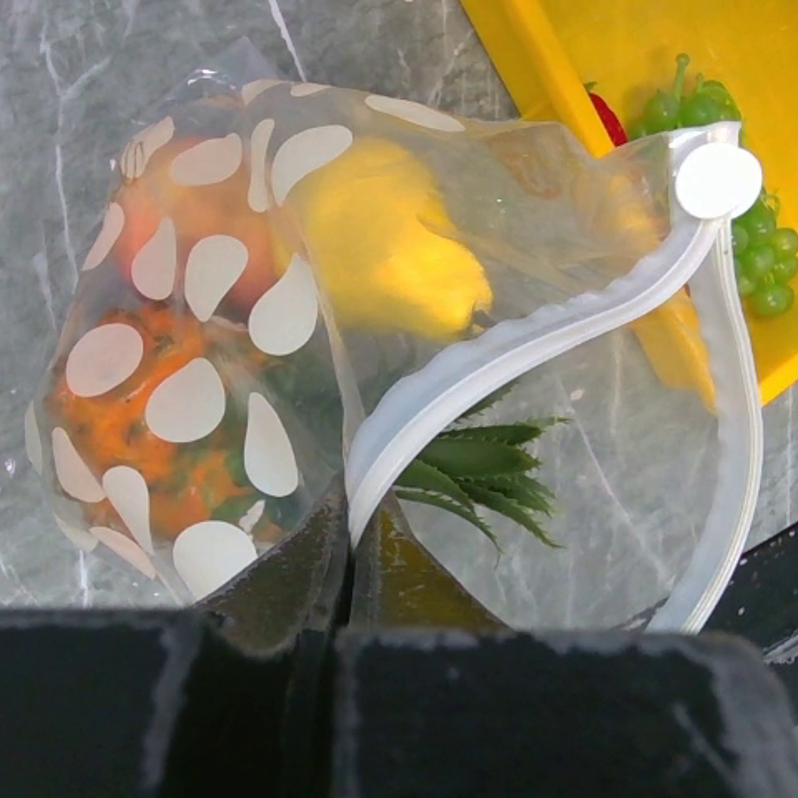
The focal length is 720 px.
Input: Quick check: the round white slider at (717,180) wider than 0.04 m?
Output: No
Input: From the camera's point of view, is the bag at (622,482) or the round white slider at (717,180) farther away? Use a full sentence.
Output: Comparing the bag at (622,482) and the round white slider at (717,180), the more distant object is the bag.
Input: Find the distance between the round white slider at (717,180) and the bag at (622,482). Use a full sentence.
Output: The 3D distance between the round white slider at (717,180) and the bag at (622,482) comes to 28.1 cm.
